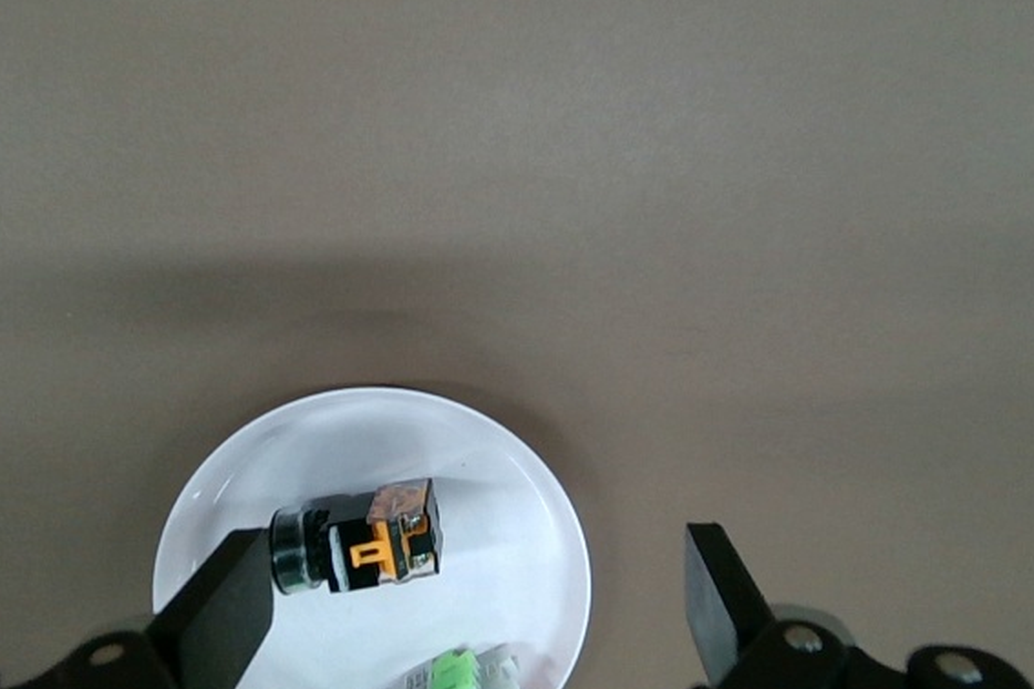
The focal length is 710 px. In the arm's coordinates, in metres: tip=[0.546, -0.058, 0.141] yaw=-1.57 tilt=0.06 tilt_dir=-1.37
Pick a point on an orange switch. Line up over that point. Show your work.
Orange switch: at (361, 544)
Where the gripper would land: (475, 383)
Error right in the picture ≈ -0.046 m
Error up in the picture ≈ -0.056 m
Picture right, in the arm's axes = (cos(yaw), sin(yaw)) = (cos(-1.57), sin(-1.57)) = (0.001, -1.000)
Picture up, in the arm's axes = (-sin(yaw), cos(yaw)) = (1.000, 0.001)
Move = error right × picture right + error up × picture up = -0.046 × (0.001, -1.000) + (-0.056) × (1.000, 0.001) = (-0.056, 0.046) m
New position = tip + move = (0.546, -0.058) + (-0.056, 0.046) = (0.490, -0.012) m
Length of the move = √((-0.056)² + 0.046²) = 0.072 m
Lined up already (within 0.02 m)? 0.072 ≥ 0.02, so no
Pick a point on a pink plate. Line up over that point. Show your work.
Pink plate: at (520, 480)
Where the gripper would land: (475, 383)
Error right in the picture ≈ 0.019 m
Error up in the picture ≈ -0.043 m
Picture right, in the arm's axes = (cos(yaw), sin(yaw)) = (cos(-1.57), sin(-1.57)) = (0.001, -1.000)
Picture up, in the arm's axes = (-sin(yaw), cos(yaw)) = (1.000, 0.001)
Move = error right × picture right + error up × picture up = 0.019 × (0.001, -1.000) + (-0.043) × (1.000, 0.001) = (-0.043, -0.019) m
New position = tip + move = (0.546, -0.058) + (-0.043, -0.019) = (0.503, -0.077) m
Length of the move = √((-0.043)² + (-0.019)²) = 0.047 m
Lined up already (within 0.02 m)? 0.047 ≥ 0.02, so no
